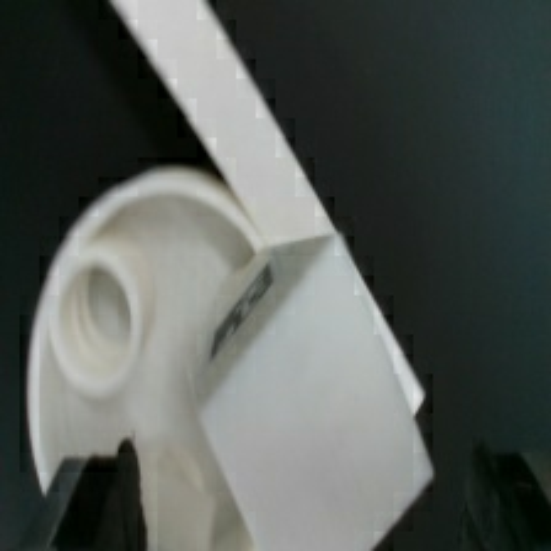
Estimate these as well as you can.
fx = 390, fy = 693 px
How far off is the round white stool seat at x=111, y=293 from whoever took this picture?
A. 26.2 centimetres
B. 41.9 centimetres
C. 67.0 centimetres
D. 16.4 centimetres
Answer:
D. 16.4 centimetres
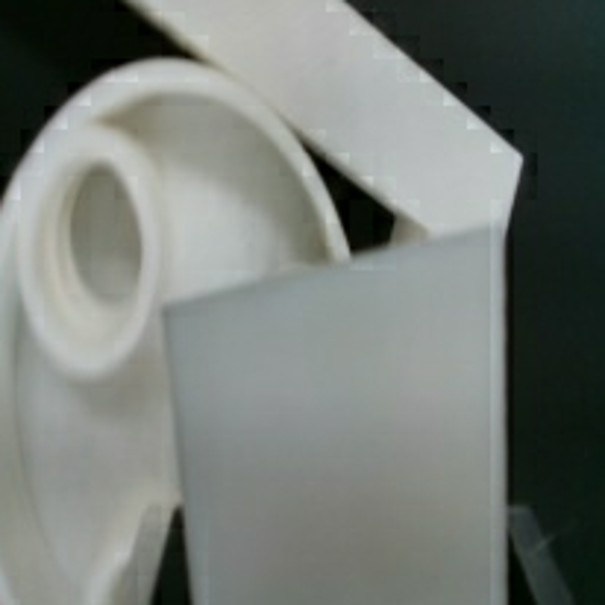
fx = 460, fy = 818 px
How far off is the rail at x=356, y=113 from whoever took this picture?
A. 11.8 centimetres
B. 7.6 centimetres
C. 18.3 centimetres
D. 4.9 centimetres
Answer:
A. 11.8 centimetres
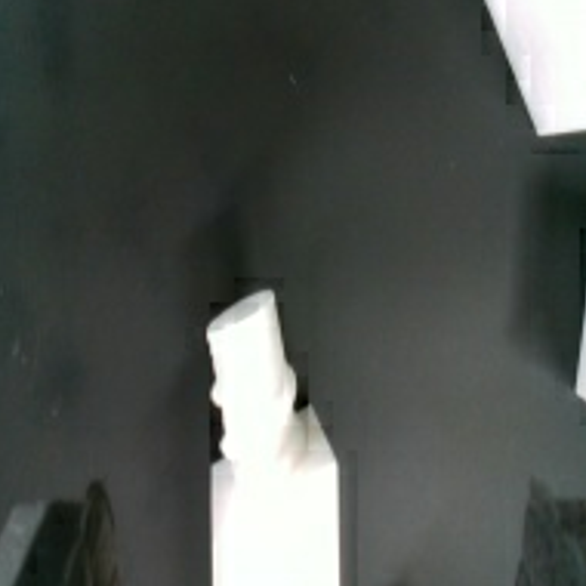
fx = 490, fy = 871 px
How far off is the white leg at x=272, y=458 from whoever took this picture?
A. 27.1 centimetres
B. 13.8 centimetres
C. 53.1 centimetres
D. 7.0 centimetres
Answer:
B. 13.8 centimetres
